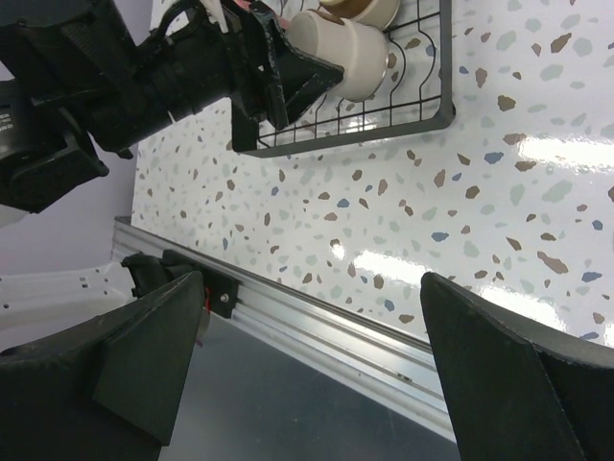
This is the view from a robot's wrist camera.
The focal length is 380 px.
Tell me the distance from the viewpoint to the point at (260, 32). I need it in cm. 26
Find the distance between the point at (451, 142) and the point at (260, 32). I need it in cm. 26
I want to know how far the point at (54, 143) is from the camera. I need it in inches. 10
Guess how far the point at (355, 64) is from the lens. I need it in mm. 356
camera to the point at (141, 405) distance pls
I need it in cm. 10
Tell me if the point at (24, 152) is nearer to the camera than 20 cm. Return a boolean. false
